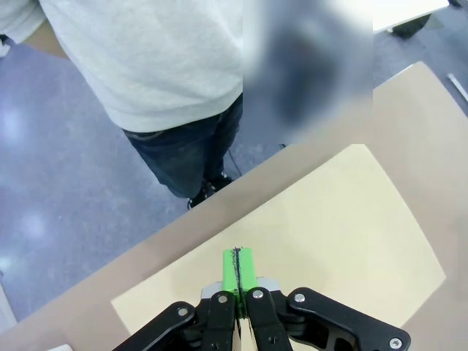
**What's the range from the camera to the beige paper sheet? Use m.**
0.258

